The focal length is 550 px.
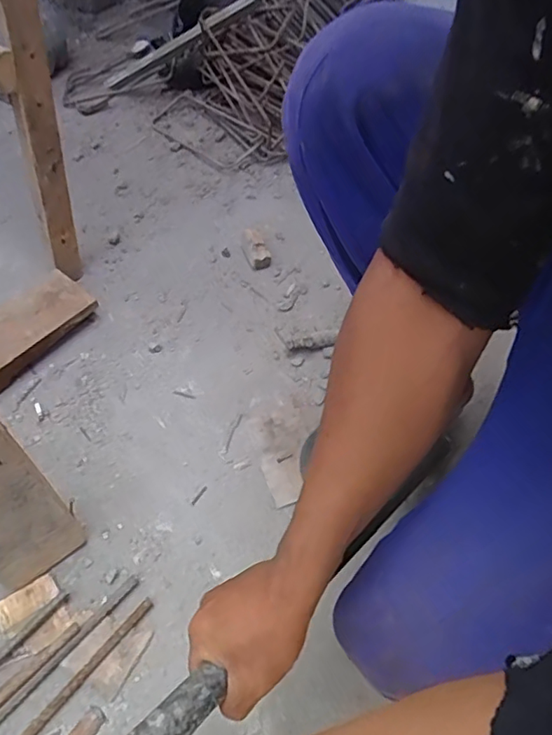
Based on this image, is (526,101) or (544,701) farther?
(526,101)

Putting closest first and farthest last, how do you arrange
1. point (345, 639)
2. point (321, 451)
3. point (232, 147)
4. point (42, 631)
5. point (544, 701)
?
1. point (544, 701)
2. point (321, 451)
3. point (345, 639)
4. point (42, 631)
5. point (232, 147)

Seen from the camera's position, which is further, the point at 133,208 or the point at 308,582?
the point at 133,208

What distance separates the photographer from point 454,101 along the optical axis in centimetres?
28.8

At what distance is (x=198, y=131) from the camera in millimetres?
1292

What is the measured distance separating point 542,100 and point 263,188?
95.7 cm

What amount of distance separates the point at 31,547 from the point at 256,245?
0.63 m

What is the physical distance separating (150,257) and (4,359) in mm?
338

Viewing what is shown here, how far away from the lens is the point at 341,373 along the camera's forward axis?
0.38 metres

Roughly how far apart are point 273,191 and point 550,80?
0.94 metres

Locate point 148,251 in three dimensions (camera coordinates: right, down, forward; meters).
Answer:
(-0.247, -0.225, 1.064)

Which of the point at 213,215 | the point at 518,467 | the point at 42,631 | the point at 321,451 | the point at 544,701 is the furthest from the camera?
the point at 213,215

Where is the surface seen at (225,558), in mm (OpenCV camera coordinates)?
(-66, 247, 708)

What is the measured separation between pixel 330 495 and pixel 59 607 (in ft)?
1.52

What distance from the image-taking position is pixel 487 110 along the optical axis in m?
0.27

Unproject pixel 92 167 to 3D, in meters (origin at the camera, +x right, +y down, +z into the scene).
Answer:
(-0.407, -0.442, 1.212)

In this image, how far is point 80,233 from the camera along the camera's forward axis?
3.487 ft

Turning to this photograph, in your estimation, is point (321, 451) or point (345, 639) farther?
point (345, 639)

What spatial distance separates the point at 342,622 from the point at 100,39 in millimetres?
1723

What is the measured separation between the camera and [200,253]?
1042mm

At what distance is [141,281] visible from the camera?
1008 millimetres

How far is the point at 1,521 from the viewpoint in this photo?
0.58 meters

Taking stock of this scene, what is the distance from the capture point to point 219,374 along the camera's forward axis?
2.895 feet
